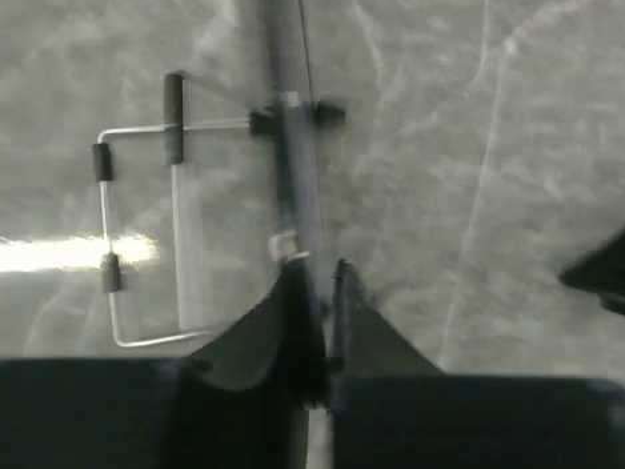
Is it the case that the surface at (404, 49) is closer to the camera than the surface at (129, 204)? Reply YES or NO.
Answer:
NO
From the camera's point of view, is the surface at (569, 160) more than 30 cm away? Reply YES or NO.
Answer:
YES
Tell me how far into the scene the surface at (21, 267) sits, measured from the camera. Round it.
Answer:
36 cm
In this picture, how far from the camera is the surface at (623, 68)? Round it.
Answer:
50 cm
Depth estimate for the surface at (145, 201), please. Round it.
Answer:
38 cm
